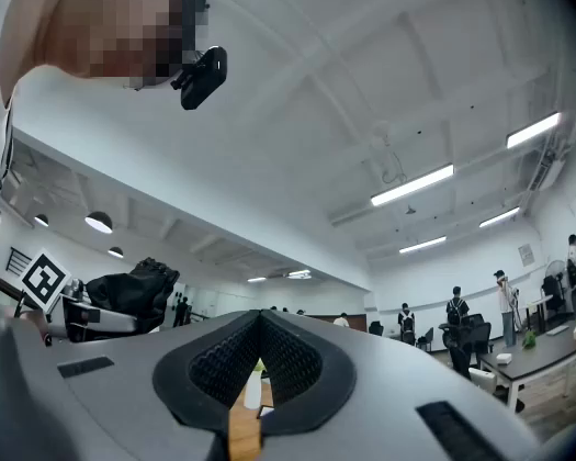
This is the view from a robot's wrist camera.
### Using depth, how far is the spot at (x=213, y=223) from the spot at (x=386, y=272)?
18.6 ft.

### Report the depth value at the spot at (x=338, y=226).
13.9 ft.

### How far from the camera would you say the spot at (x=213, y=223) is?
5.4 ft.

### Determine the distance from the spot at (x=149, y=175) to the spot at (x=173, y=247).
19.2 ft.

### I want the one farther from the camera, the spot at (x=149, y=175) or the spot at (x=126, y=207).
The spot at (x=126, y=207).

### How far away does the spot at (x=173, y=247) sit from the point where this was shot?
19.3 ft.

